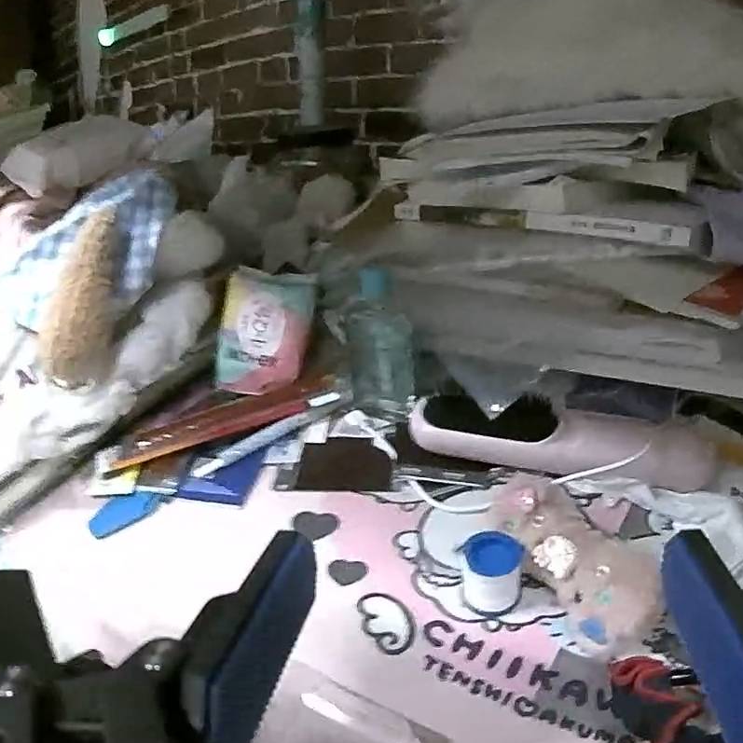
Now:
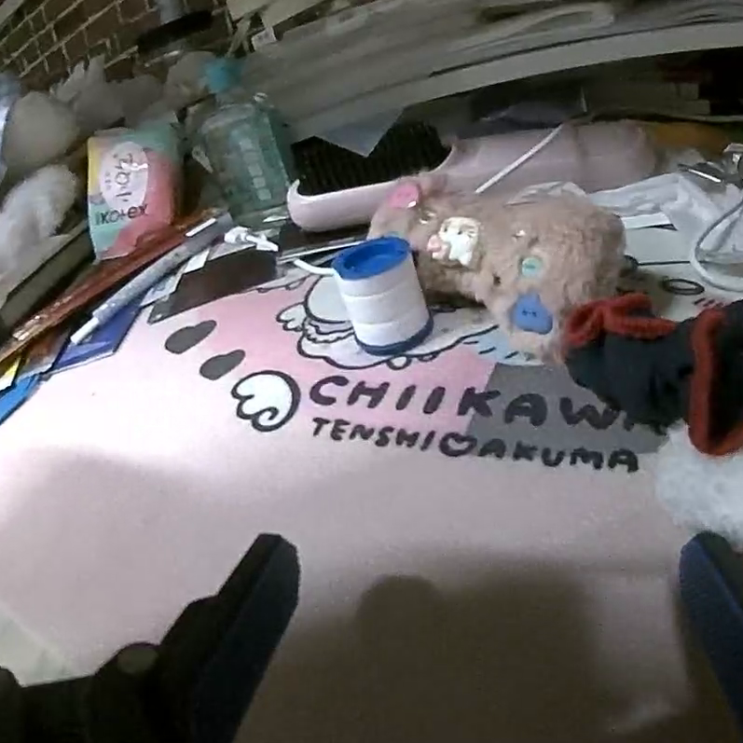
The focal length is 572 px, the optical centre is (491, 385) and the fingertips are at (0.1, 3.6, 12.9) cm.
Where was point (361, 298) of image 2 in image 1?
[479, 583]
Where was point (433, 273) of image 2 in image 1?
[531, 567]
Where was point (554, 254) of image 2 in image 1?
[622, 596]
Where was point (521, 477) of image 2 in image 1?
[562, 741]
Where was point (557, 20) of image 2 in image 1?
[676, 345]
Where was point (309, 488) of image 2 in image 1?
[420, 712]
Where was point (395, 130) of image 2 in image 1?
[520, 400]
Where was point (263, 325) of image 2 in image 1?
[382, 543]
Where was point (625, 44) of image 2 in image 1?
[724, 383]
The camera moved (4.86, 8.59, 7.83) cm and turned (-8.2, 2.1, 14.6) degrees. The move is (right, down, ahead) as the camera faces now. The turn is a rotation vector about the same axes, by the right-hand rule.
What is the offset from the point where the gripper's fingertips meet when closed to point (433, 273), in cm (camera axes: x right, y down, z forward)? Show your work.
In image 1: (531, 567)
Lens distortion: small
Without the rotation = (531, 567) rotated by (8.2, -2.1, -14.6) degrees = (542, 468)
Parallax in y = 468 - 273 = 195 px
Pixels from centre = 468 - 385 = 83 px
Depth = (focal length × move down - pixels from centre × move ahead) / parallax = (572 × 8.59 - 83 × 7.83) / 195 = (4913.48 - 649.89) / 195 = 4263.59 / 195 = 21.9 cm
Right of the camera ≈ -2.3 cm
Down from the camera ≈ -4.4 cm
Offset = (right, down, depth) - fingertips = (-2.3, -4.4, 21.9) - (0.1, 3.6, 12.9) = (-2.4, -8.0, 9.0) cm
Between the fingers? no
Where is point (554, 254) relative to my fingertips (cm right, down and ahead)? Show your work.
In image 1: (622, 596)
Lens distortion: too large to triangulate
Depth by eye ≈ 17.8 cm
Right of the camera = (x - centre x) × depth / focal length = (554 - 491) × 17.8 / 572 = 2.0 cm
Down from the camera = (y - centre y) × depth / focal length = (254 - 385) × 17.8 / 572 = -4.1 cm
Offset = (right, down, depth) - fingertips = (2.0, -4.1, 17.8) - (0.1, 3.6, 12.9) = (1.9, -7.7, 4.9) cm
Between the fingers? no
